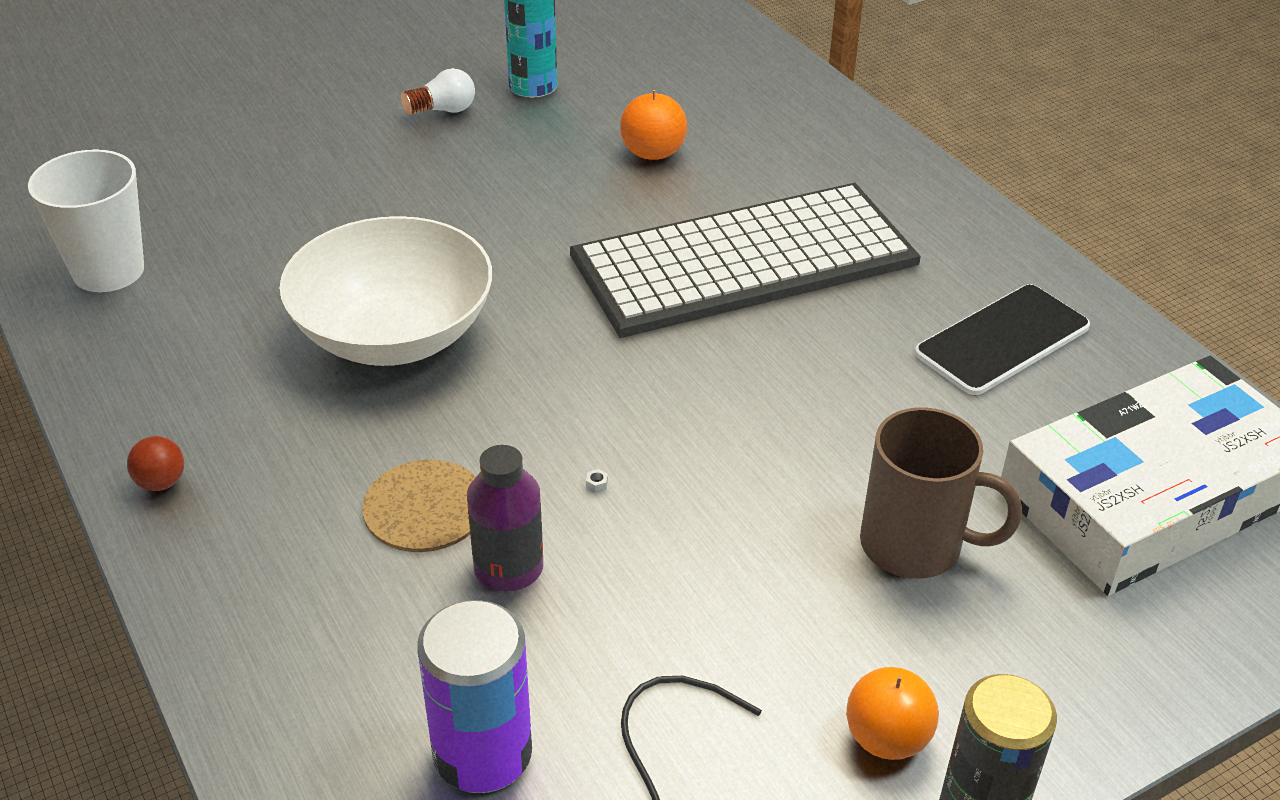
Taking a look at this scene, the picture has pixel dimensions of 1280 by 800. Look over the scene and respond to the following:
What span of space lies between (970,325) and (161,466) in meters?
0.69

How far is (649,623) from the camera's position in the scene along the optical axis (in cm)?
108.0

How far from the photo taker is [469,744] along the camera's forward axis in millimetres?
933

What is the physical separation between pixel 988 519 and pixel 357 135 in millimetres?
785

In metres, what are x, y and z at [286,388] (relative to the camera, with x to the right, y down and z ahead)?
(-0.299, -0.010, 1.265)

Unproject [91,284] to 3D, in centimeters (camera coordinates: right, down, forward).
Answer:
(-49.7, -10.5, 135.2)

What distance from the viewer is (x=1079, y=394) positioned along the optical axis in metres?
1.27

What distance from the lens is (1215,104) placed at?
3.37 metres

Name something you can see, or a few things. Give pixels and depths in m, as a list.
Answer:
- nut (596, 476): 1.185 m
- cup (94, 228): 1.303 m

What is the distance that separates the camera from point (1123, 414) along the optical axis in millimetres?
1170

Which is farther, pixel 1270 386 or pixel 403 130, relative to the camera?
pixel 1270 386

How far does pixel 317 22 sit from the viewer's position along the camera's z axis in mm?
1739

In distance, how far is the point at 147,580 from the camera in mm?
1105

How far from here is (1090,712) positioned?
3.366ft

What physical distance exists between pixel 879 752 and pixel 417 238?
2.108 feet

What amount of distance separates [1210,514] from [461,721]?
0.58 meters

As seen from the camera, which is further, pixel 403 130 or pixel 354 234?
pixel 403 130

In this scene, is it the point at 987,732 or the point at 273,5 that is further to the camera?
the point at 273,5
